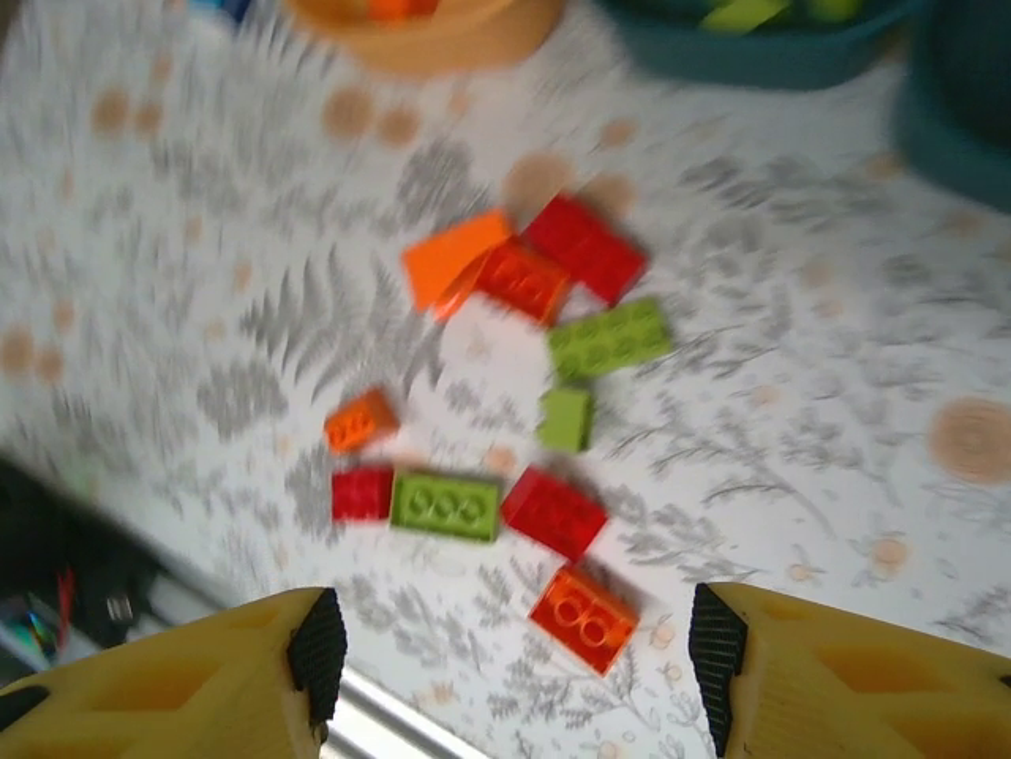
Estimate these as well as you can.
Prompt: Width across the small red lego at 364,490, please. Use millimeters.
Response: About 35 mm

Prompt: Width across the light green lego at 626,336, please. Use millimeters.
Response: About 32 mm

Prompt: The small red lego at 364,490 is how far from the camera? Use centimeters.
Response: About 35.6 cm

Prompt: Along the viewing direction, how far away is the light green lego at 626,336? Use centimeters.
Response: About 33.0 cm

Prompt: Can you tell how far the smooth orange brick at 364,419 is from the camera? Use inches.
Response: About 13.7 in

